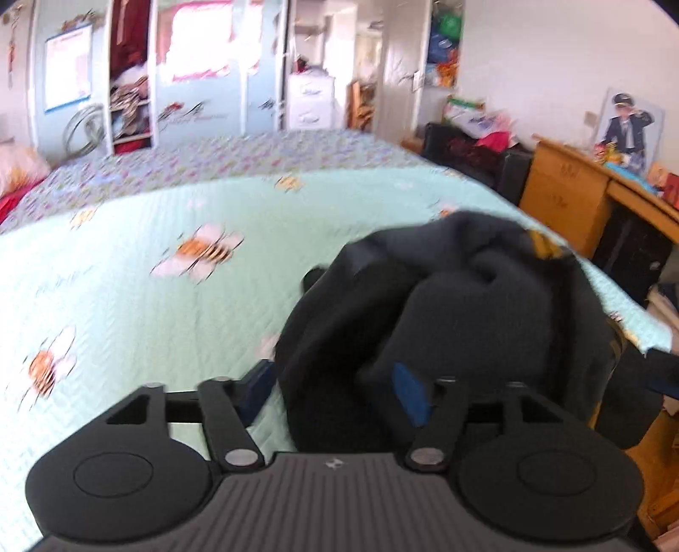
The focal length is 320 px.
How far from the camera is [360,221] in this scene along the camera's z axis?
2.066ft

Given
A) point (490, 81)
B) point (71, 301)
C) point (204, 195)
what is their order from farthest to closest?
point (490, 81)
point (204, 195)
point (71, 301)

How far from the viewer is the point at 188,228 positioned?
22.45 inches

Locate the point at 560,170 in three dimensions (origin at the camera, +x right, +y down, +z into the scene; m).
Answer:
(0.997, -0.515, 1.050)

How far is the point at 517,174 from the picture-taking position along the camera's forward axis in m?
1.235

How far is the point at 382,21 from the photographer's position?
2.383 metres

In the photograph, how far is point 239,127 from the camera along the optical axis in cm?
209.2

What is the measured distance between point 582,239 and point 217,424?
1.489m

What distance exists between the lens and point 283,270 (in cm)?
47.2

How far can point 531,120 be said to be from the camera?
4.980ft

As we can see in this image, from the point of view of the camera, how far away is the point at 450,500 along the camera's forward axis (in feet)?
0.156

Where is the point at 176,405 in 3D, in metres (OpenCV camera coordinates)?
(-0.047, 0.036, 0.081)

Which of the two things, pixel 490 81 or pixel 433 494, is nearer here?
pixel 433 494

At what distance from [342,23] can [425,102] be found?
113.5 centimetres

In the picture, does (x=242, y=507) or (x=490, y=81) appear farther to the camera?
(x=490, y=81)

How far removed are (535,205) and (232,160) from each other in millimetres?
1334

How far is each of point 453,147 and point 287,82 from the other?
1.342m

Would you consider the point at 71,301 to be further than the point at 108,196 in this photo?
No

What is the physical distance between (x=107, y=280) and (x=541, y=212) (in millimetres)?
1596

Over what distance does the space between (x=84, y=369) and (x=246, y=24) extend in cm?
244.8

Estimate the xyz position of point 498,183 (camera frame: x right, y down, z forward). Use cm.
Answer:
(76.3, -48.3, 127.2)

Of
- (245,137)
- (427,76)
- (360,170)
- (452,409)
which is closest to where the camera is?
(452,409)

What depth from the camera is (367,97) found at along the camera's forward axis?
122.11 inches
